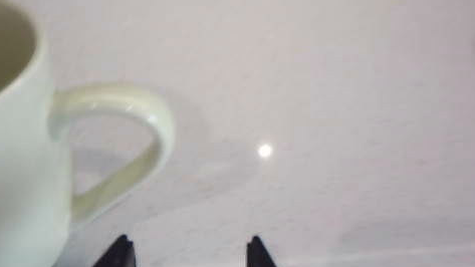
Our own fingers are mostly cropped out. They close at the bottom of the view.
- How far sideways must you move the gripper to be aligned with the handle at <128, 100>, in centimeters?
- left 2.6 cm
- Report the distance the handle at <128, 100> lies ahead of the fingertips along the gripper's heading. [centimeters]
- 5.5 cm
